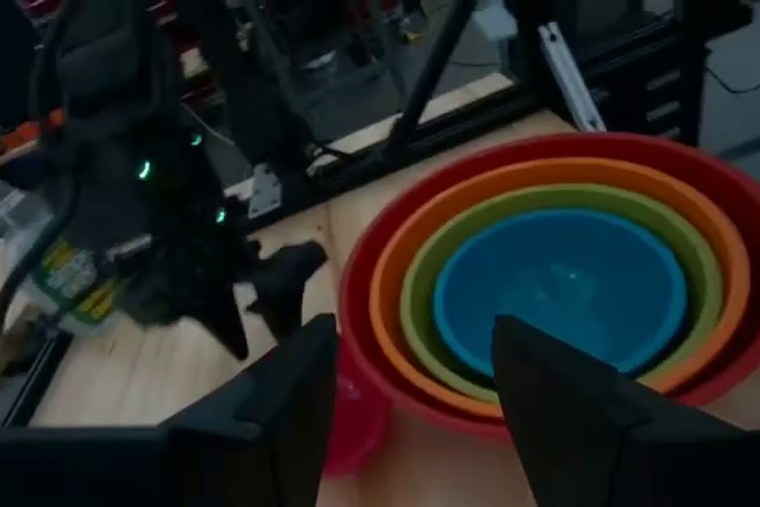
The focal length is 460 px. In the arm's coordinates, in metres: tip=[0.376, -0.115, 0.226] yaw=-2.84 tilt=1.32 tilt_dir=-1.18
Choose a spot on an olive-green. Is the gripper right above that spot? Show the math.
Olive-green: at (663, 241)
Spot straight below the gripper: below the picture
Error right in the picture: about 0.133 m
Error up in the picture: about 0.167 m
Picture right, in the arm's axes = (cos(yaw), sin(yaw)) = (cos(-2.84), sin(-2.84)) = (-0.955, -0.297)
Picture up, in the arm's axes = (-sin(yaw), cos(yaw)) = (0.297, -0.955)
Move = error right * picture right + error up * picture up = 0.133 * (-0.955, -0.297) + 0.167 * (0.297, -0.955) = (-0.077, -0.199) m
New position = tip + move = (0.376, -0.115) + (-0.077, -0.199) = (0.299, -0.314) m
Distance to move = sqrt((-0.077)^2 + (-0.199)^2) = 0.213 m
Lined up (within 0.02 m)? 0.213 >= 0.02, so no
